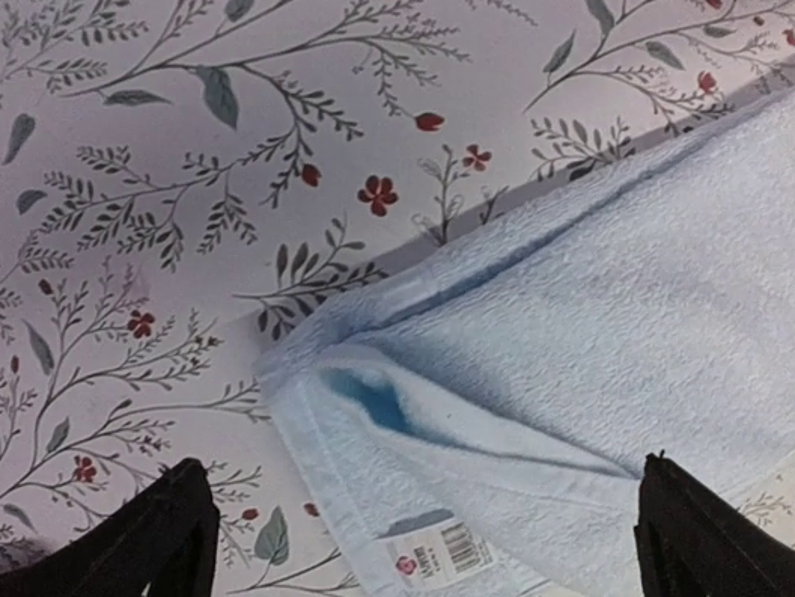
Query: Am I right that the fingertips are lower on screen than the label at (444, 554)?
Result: No.
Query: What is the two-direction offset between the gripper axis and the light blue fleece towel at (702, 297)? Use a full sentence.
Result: The alignment correction needed for the light blue fleece towel at (702, 297) in the gripper's frame is 4.7 in right and 1.0 in down.
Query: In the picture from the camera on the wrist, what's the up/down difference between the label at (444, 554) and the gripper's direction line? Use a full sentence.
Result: In the tool frame, the up-or-down offset from the tool line to the label at (444, 554) is 4.8 in down.
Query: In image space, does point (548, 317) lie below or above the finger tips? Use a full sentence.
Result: Point (548, 317) appears above the finger tips in the 2D image.
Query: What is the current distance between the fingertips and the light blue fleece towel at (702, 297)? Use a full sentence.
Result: From the end effector fingertips to the light blue fleece towel it is 6.4 in.
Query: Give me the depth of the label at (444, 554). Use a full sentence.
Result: The camera sees the label at (444, 554) at a depth of 7.6 in.
